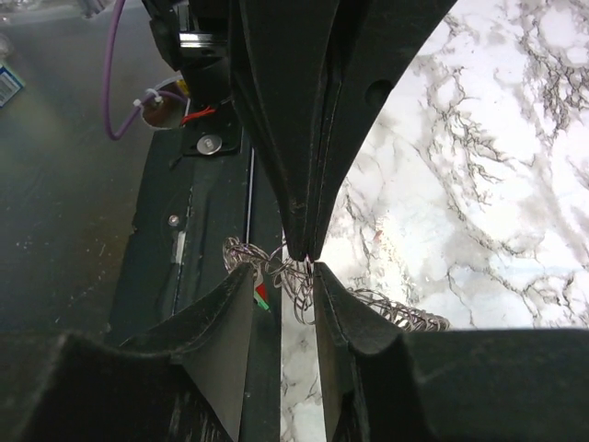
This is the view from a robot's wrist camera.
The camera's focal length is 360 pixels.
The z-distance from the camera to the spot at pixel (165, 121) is 45.8 cm.
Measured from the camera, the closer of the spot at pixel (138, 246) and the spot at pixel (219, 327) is the spot at pixel (219, 327).
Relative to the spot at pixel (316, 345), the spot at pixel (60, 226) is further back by 9.6 cm.
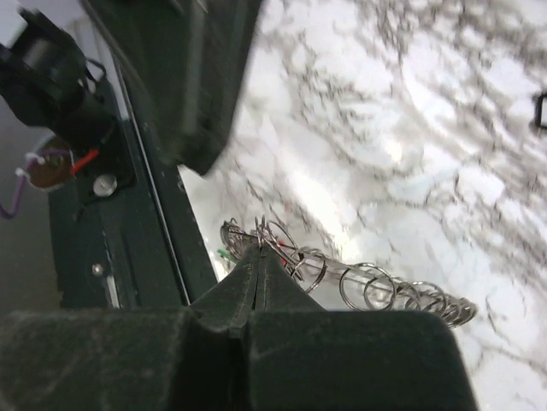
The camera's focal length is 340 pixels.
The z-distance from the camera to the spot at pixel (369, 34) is 41.3 cm.
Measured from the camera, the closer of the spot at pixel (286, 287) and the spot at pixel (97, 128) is the spot at pixel (286, 287).
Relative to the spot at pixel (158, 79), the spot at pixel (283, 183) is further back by 26.7 cm.
